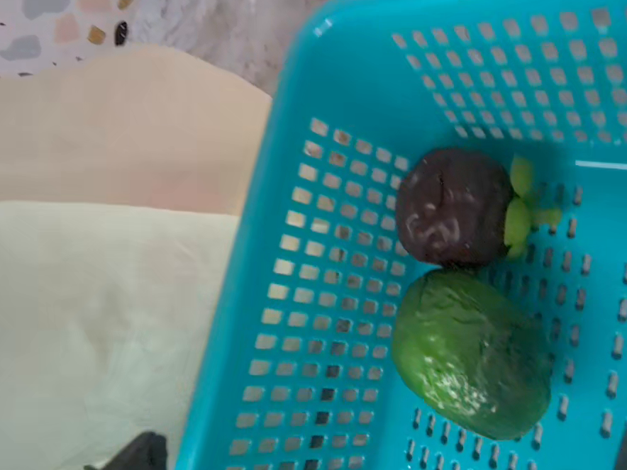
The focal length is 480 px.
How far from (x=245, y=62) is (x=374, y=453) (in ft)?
1.08

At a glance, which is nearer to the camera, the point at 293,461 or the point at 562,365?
the point at 562,365

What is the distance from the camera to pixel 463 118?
9.09 inches

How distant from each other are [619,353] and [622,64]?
4.54 inches

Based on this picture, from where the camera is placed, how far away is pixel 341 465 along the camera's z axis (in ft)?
0.84

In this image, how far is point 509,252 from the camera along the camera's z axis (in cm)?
22.0

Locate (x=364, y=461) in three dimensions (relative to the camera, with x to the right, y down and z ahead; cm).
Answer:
(2.9, 11.1, 26.3)

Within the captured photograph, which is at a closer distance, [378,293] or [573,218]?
[573,218]

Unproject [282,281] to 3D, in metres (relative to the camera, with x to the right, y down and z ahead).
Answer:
(-0.012, 0.019, 0.227)

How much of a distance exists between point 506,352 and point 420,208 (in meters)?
0.07

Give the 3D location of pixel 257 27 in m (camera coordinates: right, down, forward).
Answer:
(-0.050, -0.182, 0.440)

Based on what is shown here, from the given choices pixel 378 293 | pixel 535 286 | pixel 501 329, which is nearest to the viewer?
pixel 501 329

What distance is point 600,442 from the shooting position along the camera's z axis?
0.19m

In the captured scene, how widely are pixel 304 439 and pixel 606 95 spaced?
0.20 meters

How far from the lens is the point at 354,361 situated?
0.832ft

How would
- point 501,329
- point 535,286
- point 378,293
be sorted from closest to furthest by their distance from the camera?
point 501,329, point 535,286, point 378,293

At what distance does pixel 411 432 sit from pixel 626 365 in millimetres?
115

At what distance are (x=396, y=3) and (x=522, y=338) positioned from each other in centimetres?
13.7

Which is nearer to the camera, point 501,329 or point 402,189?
point 501,329

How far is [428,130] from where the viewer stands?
0.825ft

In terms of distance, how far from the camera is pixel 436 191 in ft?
0.69

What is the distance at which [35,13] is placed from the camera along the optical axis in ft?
2.10

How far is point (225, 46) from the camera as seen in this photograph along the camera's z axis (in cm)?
47.1
